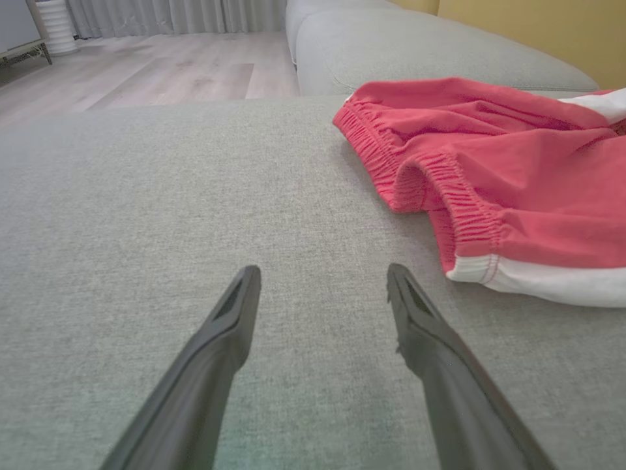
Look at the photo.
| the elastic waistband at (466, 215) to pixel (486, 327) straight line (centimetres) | 4.9 |
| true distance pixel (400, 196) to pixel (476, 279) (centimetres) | 5.8 |
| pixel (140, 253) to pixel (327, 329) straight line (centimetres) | 10.7 |
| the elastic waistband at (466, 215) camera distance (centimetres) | 13.3 |
